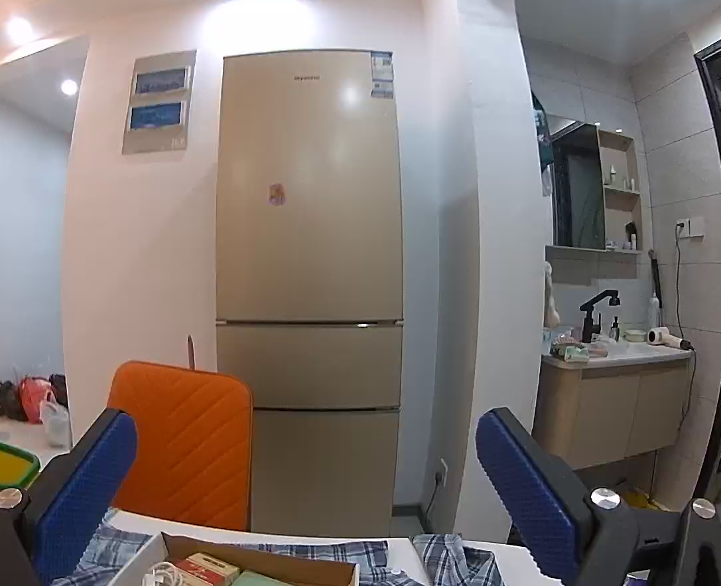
Operator: Please tell me the depth of point (324, 63) as seen from the camera. (Unit: cm)
Robot: 107.9
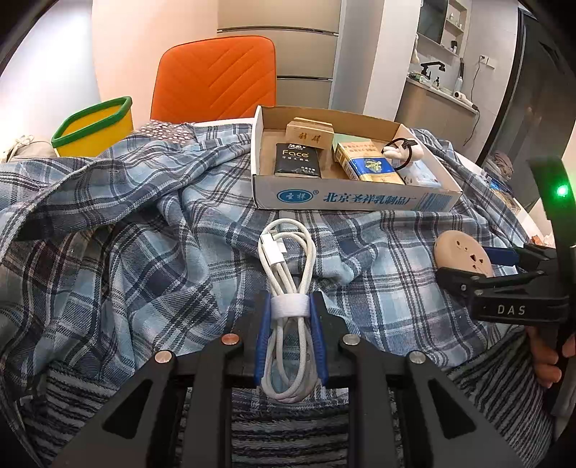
Operator: Please tell me the depth of point (346, 89) as seen from the camera. (Unit: cm)
Robot: 116.3
